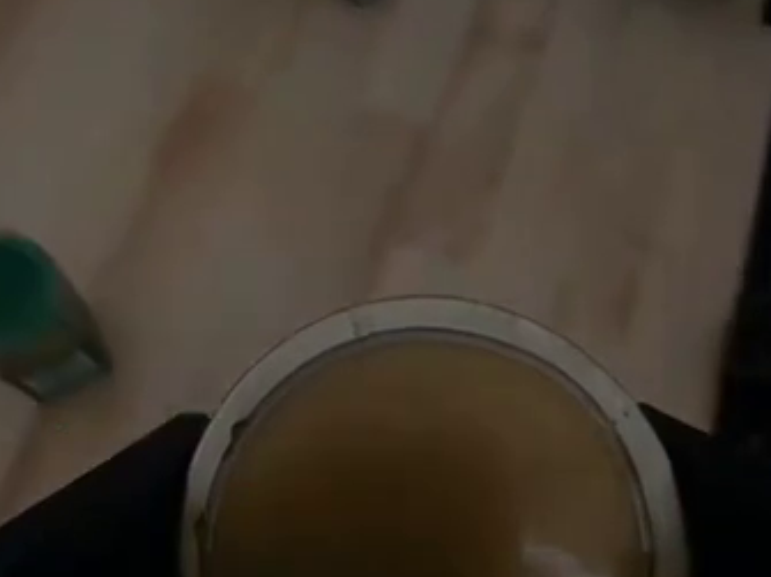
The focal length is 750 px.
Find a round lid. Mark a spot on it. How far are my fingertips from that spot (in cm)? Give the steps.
Where the fingertips would meet: at (405, 440), depth ≈ 11.0 cm
Round lid: at (436, 534), depth ≈ 8.7 cm
Forward = object depth - fingertip depth = 8.7 - 11.0 = -2.3 cm
Right of the fingertips ≈ 0.2 cm
Down from the fingertips ≈ 0.7 cm
Straight-line distance = √(forward² + right² + down²) = √((-2.3)² + 0.2² + 0.7²) = 2.4 cm
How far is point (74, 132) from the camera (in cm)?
41.6
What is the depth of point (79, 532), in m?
0.066
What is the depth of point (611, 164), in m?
0.445
